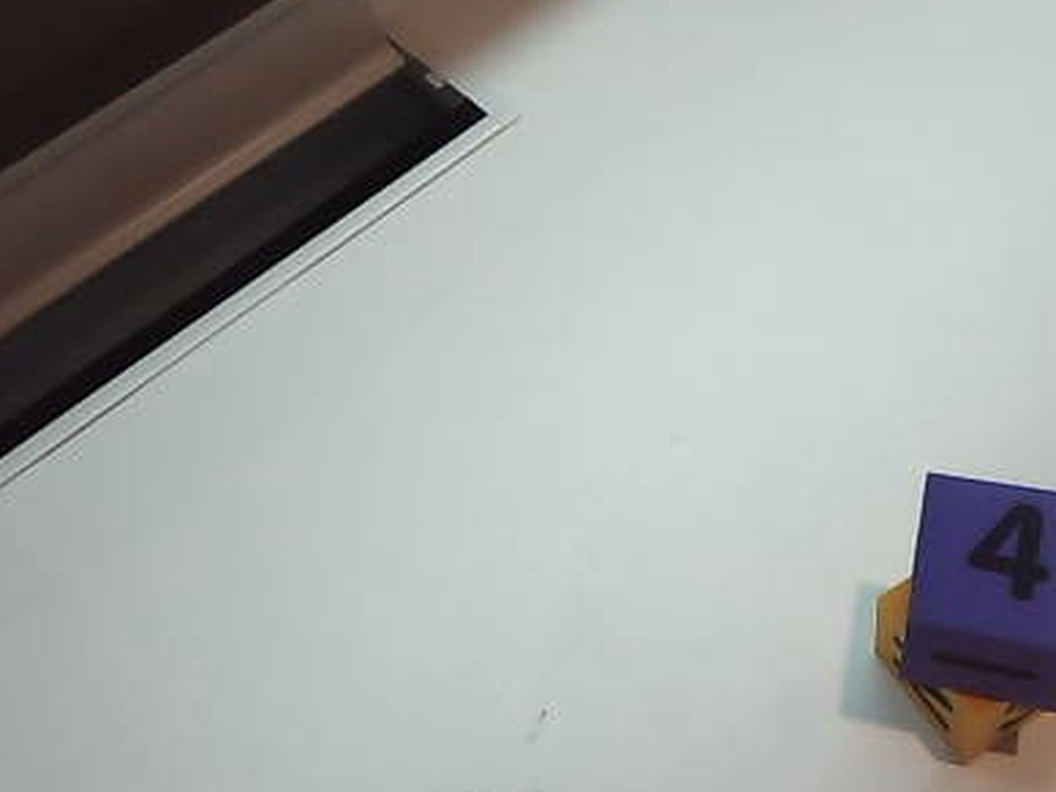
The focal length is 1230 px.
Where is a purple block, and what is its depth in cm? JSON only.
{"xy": [1005, 551], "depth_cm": 36.7}
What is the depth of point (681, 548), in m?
0.492
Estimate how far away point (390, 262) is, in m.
0.600
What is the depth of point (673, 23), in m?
0.669
